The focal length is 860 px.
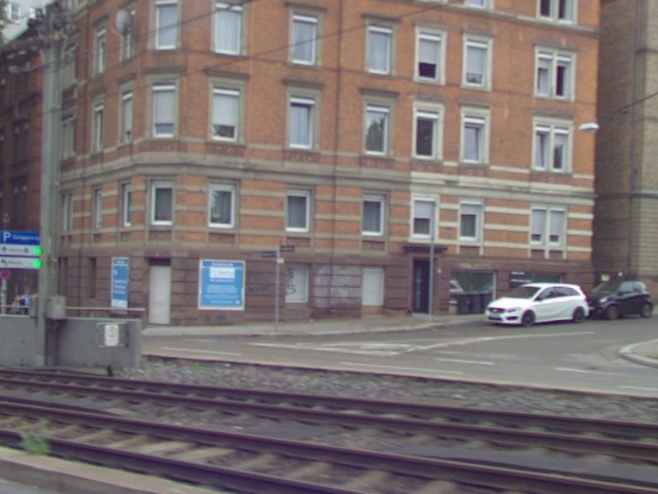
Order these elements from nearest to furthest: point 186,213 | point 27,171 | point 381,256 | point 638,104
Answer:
point 186,213 < point 381,256 < point 638,104 < point 27,171

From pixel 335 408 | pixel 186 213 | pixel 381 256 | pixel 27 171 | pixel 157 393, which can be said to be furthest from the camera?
pixel 27 171

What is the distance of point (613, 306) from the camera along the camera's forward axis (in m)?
35.8

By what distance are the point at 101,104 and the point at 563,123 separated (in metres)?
21.1

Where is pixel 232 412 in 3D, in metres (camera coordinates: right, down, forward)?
(-1.29, 2.15, 11.30)

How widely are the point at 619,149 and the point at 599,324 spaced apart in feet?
40.0

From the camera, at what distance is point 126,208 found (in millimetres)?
35091

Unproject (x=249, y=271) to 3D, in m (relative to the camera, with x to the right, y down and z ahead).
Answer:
(-3.16, 0.95, 33.75)

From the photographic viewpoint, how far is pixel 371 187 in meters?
36.2

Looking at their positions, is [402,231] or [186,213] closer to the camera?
[186,213]

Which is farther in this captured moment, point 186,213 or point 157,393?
point 186,213

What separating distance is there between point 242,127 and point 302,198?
3.82 meters

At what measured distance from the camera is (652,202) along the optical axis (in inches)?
1687

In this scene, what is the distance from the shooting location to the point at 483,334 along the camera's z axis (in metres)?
31.4

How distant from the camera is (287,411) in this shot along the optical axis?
40.7 ft

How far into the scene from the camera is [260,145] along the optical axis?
112 ft

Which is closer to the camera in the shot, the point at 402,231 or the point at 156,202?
the point at 156,202

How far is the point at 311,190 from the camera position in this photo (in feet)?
116

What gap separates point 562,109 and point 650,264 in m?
8.72

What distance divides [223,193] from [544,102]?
628 inches

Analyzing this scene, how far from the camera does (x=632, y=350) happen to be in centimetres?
2491

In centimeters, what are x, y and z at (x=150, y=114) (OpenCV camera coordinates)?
(-695, -502, 3315)

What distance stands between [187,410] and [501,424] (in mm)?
4194
